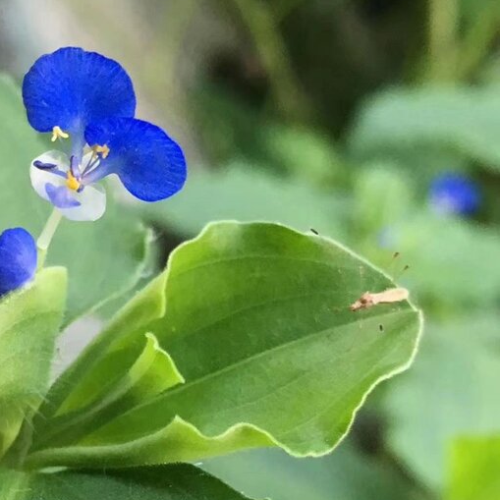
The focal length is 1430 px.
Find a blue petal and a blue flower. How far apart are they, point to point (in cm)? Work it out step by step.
Blue petal: at (76, 90), depth: about 13.9 cm
Blue flower: at (94, 135), depth: about 14.1 cm
Offset in the image plane: about 0.4 cm
Depth offset = 14.1 - 13.9 = 0.2 cm
Total distance = sqrt(offset in the image plane^2 + depth offset^2) = sqrt(0.4^2 + 0.2^2) = 0.4 cm
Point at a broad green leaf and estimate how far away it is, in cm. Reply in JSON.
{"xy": [234, 355], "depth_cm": 15.0}
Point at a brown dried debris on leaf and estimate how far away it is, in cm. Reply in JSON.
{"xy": [379, 299], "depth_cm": 14.1}
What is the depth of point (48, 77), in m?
0.137
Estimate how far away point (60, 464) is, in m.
0.149
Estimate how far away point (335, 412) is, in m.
0.142
